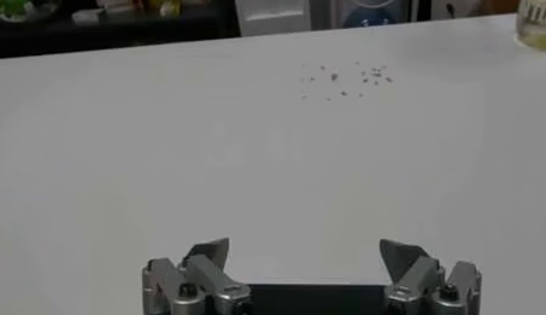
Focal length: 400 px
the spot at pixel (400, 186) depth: 35.5 cm
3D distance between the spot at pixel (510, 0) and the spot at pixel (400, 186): 190.1 cm
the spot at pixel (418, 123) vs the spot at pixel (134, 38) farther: The spot at pixel (134, 38)
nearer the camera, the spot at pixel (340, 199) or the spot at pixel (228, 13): The spot at pixel (340, 199)
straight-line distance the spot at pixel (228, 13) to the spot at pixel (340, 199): 160.4 cm
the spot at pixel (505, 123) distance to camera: 40.2 cm
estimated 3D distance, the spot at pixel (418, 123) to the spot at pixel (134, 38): 190.6 cm
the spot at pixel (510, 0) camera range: 178.7 cm
